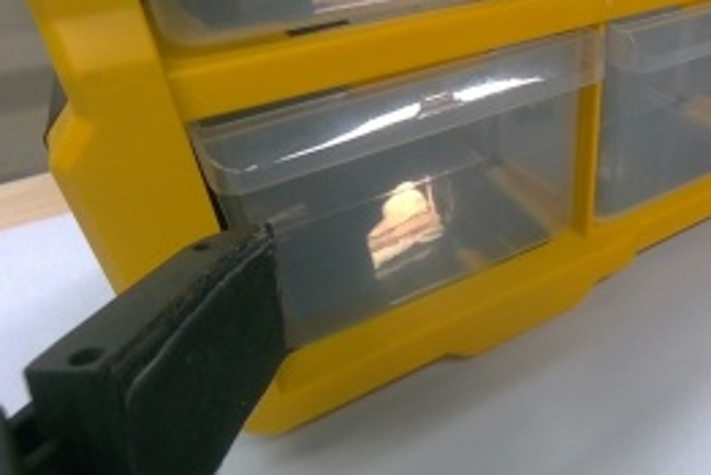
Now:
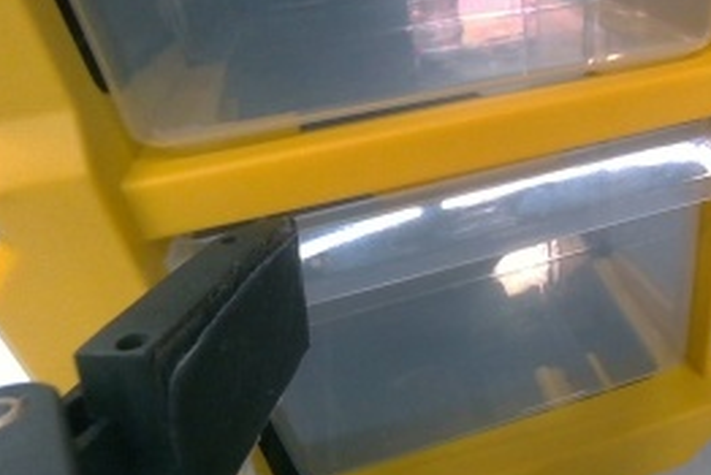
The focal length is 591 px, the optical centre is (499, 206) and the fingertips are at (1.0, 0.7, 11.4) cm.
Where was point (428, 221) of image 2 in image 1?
[389, 106]
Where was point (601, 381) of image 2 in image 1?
[510, 250]
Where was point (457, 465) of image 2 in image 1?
[405, 323]
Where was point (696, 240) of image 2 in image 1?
[576, 125]
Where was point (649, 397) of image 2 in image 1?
[548, 255]
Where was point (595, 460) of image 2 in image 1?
[512, 306]
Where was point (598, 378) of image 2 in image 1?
[507, 248]
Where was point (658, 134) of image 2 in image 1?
[548, 39]
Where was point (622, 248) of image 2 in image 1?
[512, 157]
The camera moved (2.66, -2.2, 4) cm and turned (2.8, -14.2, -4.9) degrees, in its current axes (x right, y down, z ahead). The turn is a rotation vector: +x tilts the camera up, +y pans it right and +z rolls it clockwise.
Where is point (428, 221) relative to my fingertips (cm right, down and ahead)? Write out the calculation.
Same point in image 1: (389, 106)
Lens distortion: small
Corrected for the turn = (389, 106) rotated by (-2.8, 14.2, 4.9) degrees = (544, 134)
Disparity in x = 544 − 428 = 116 px
Pixels from centre = 544 − 499 = 45 px
Depth = (focal length × move right − pixels from centre × move ahead) ÷ disparity = (591 × 2.66 − 45 × 4) ÷ 116 = (1572.06 − 180) ÷ 116 = 1392.06 ÷ 116 = 12.0 cm
Right of the camera = (x − centre x) × depth ÷ focal length = (428 − 499) × 12.0 ÷ 591 = -1.4 cm
Down from the camera = (y − centre y) × depth ÷ focal length = (221 − 206) × 12.0 ÷ 591 = 0.3 cm
From the fingertips = (right, down, depth) − fingertips = (-1.4, 0.3, 12.0) − (1.0, 0.7, 11.4) = (-2.4, -0.4, 0.6) cm
Between the fingers? maybe
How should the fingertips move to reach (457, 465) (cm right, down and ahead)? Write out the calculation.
Same point in image 1: (405, 323)
Lens distortion: small
Corrected for the turn = (405, 323) rotated by (-2.8, 14.2, 4.9) degrees = (541, 350)
Disparity in y = 350 − 465 = -115 px
Pixels from centre = 350 − 206 = 144 px
Depth = (focal length × move down − pixels from centre × move ahead) ÷ disparity = (591 × (-2.2) − 144 × 4) ÷ (-115) = (-1300.2 − 576) ÷ (-115) = -1876.2 ÷ (-115) = 16.3 cm
Right of the camera = (x − centre x) × depth ÷ focal length = (457 − 499) × 16.3 ÷ 591 = -1.2 cm
Down from the camera = (y − centre y) × depth ÷ focal length = (465 − 206) × 16.3 ÷ 591 = 7.1 cm
From the fingertips = (right, down, depth) − fingertips = (-1.2, 7.1, 16.3) − (1.0, 0.7, 11.4) = (-2.2, 6.4, 4.9) cm
Between the fingers? no
